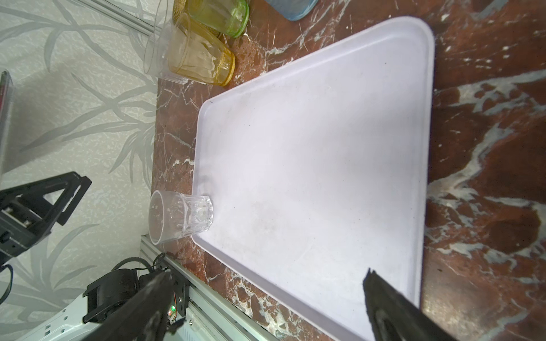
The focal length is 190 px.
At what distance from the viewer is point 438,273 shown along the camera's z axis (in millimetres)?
142

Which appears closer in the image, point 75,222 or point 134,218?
point 75,222

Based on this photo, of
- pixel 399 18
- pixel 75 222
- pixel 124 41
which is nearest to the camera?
pixel 399 18

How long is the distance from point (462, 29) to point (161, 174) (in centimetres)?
67.0

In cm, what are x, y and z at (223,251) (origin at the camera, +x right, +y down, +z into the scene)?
(-7.2, 12.9, 33.2)

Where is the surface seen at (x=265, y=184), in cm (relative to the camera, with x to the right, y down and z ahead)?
(0.0, 1.6, 27.1)

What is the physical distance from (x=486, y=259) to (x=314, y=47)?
23.8 centimetres

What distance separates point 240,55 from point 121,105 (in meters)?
0.583

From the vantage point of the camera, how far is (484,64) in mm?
133

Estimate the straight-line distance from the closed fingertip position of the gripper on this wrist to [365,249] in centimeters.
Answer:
12.4

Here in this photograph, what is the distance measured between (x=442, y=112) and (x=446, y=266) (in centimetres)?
10.8

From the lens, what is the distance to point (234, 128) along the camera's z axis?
0.335 m

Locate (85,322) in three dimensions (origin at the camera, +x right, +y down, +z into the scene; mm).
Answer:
(-328, 256, 349)

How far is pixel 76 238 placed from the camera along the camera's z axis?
60.2cm

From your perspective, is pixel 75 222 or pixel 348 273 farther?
pixel 75 222

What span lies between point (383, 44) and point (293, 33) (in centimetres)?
12.6

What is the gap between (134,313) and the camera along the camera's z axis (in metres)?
0.069

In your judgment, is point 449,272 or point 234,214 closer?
point 449,272

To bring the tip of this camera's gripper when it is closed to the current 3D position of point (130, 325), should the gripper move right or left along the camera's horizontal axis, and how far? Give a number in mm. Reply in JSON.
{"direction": "left", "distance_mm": 45}

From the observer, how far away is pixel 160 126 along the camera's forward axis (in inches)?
25.28

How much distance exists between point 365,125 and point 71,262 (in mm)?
861

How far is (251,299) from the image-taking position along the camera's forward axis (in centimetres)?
28.0

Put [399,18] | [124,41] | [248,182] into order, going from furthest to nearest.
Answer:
[124,41], [248,182], [399,18]

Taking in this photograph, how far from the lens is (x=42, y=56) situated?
559 mm

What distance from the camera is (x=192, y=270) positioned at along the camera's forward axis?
418mm

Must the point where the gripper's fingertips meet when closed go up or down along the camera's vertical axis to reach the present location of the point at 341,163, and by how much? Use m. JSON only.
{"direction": "up", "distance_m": 0.058}

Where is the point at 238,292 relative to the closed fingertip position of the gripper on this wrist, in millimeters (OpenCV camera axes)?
(-42, 128, 209)
